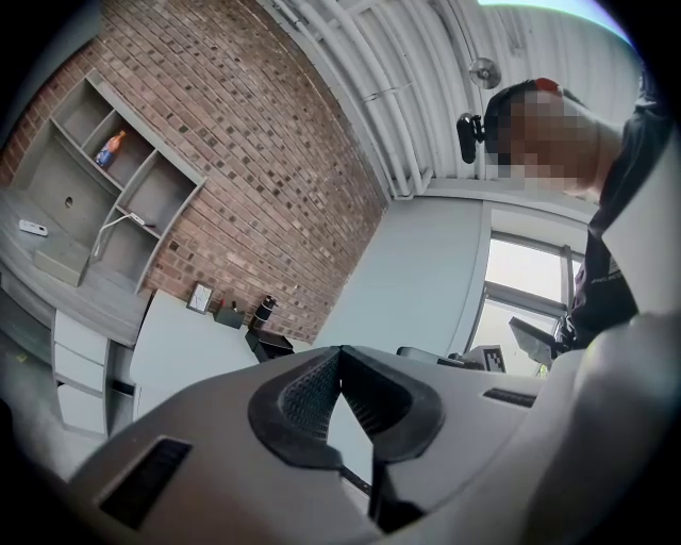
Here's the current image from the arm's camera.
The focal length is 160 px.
* **the surface at <303, 340> depth estimate (meters):** 1.36
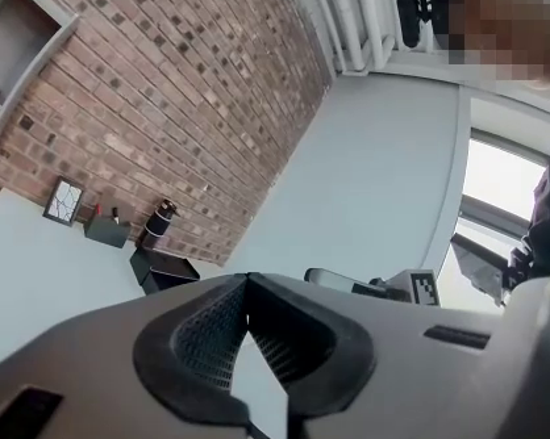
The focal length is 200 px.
* **the surface at <417, 142> depth estimate (meters):** 1.13
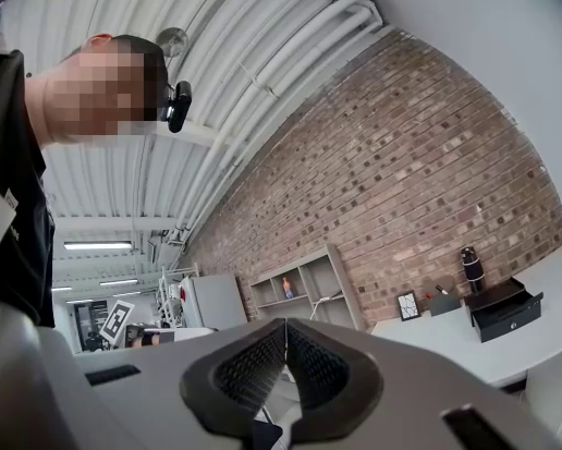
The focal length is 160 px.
* **the surface at <170, 192> depth estimate (meters):** 2.34
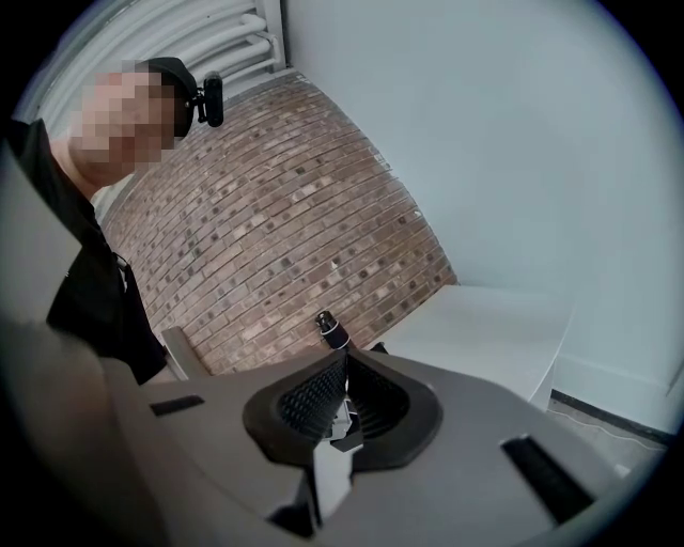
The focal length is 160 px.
* **the surface at <387, 202> depth estimate (meters):** 0.75
